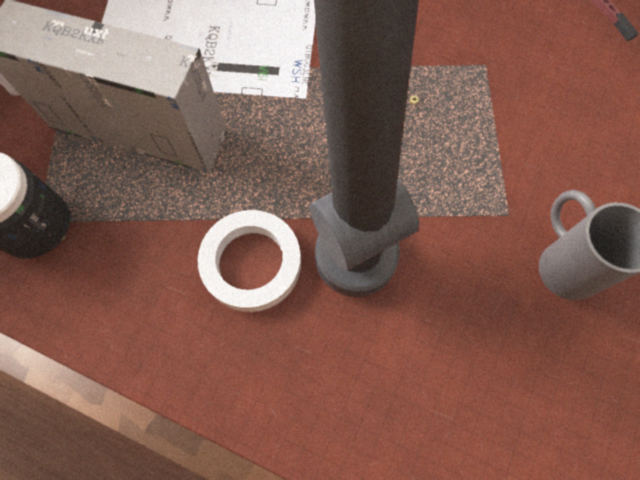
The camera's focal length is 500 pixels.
Prompt: What's the distance between the box @ [112, 84] and the mug @ [577, 256]? Answer in a sentence.
Response: They're about 48.5 centimetres apart.

Prompt: Which object lies further away from the lens, the surface at [65, 296] or the mug @ [577, 256]? Answer in a sentence.
Response: It's the surface at [65, 296].

Prompt: Check: the surface at [394, 400] nearer than 79 centimetres to camera? True or false?
Response: true

Prompt: Tell me if the box @ [112, 84] is nearer to the camera than 30 centimetres. True or false?
Response: false

Prompt: Which one's nearer, the surface at [584, 1] or the surface at [419, 236]? Tell me briefly.
Response: The surface at [419, 236].

